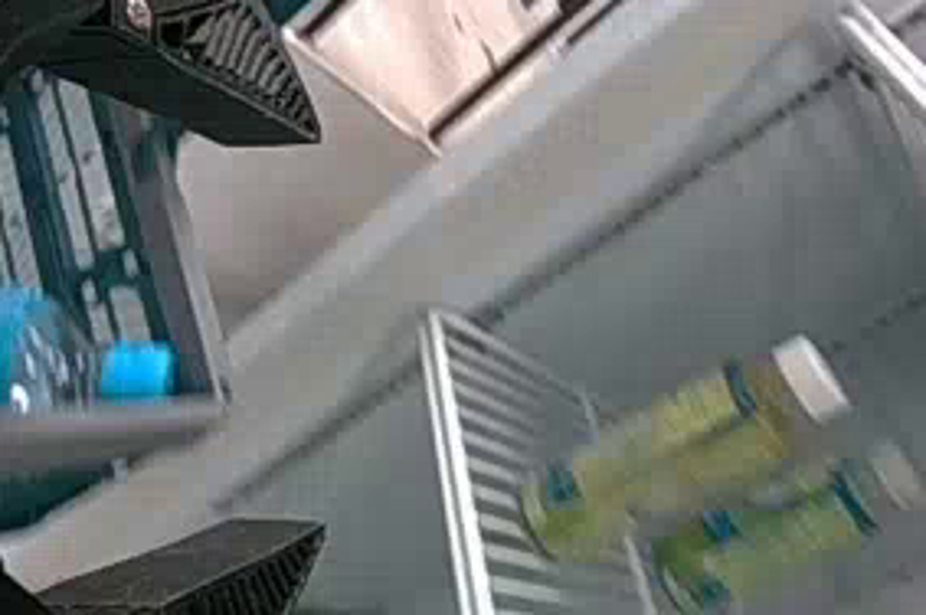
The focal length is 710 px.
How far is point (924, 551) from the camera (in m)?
0.546
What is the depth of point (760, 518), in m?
0.462
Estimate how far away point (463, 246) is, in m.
0.418
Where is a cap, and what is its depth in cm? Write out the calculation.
Position in the image: (803, 364)
Edges: (789, 340), (832, 417)
Apparent size = sqrt((832 - 789)**2 + (417 - 340)**2) = 88 px
Real size ~ 4.2 cm
Depth = focal length * real size / apparent size = 710 * 4.2 / 88 = 33.9 cm
